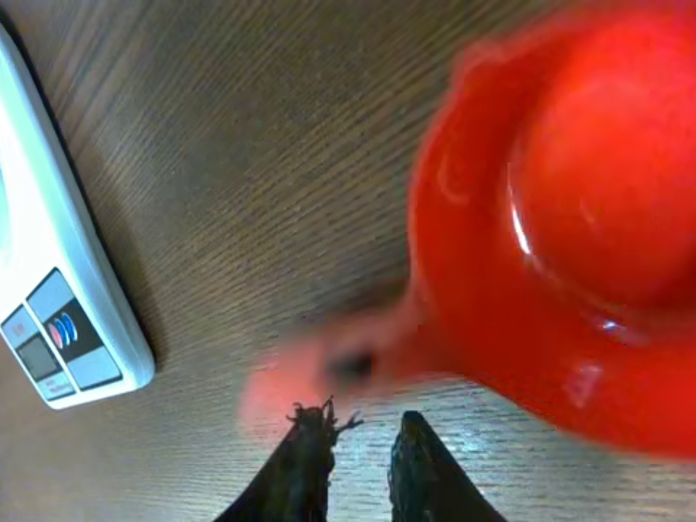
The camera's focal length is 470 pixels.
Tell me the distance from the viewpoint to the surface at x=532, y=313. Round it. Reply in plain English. 4 inches from the camera.
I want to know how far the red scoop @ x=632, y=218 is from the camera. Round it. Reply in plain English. The depth is 3 inches.
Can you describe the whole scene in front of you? A shiny red scoop-like object with a blurred handle lies on a brown wood-grain surface. On the left is part of a white device with grey buttons, and my two dark gripper tips show at the bottom.
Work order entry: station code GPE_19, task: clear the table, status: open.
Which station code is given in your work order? The station code is GPE_19.
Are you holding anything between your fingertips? No, nothing is between them.
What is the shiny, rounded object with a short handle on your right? A red plastic scoop.
